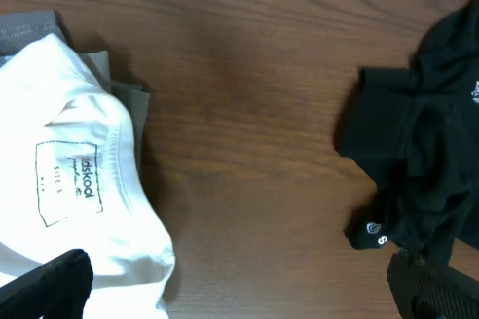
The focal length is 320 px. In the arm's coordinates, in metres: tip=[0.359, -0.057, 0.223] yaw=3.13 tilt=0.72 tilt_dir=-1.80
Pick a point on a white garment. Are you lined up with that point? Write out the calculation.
White garment: pixel (37, 194)
Spot straight below the gripper: (197, 241)
Error right in the picture ≈ -0.113 m
Error up in the picture ≈ 0.032 m
Picture right, in the arm's axes = (cos(yaw), sin(yaw)) = (cos(3.13), sin(3.13)) = (-1.000, 0.012)
Picture up, in the arm's axes = (-sin(yaw), cos(yaw)) = (-0.012, -1.000)
Move = error right × picture right + error up × picture up = -0.113 × (-1.000, 0.012) + 0.032 × (-0.012, -1.000) = (0.113, -0.033) m
Goal = tip + move = (0.359, -0.057) + (0.113, -0.033) = (0.472, -0.090) m
Length of the move = √(0.113² + (-0.033)²) = 0.118 m
Lined up (within 0.02 m)? 0.118 ≥ 0.02, so no
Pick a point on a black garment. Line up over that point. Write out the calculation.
Black garment: pixel (446, 137)
Spot straight below the gripper: (197, 241)
Error right in the picture ≈ 0.226 m
Error up in the picture ≈ 0.098 m
Picture right, in the arm's axes = (cos(yaw), sin(yaw)) = (cos(3.13), sin(3.13)) = (-1.000, 0.012)
Picture up, in the arm's axes = (-sin(yaw), cos(yaw)) = (-0.012, -1.000)
Move = error right × picture right + error up × picture up = 0.226 × (-1.000, 0.012) + 0.098 × (-0.012, -1.000) = (-0.227, -0.095) m
Goal = tip + move = (0.359, -0.057) + (-0.227, -0.095) = (0.132, -0.152) m
Length of the move = √((-0.227)² + (-0.095)²) = 0.246 m
Lined up before moving (within 0.02 m)? 0.246 ≥ 0.02, so no
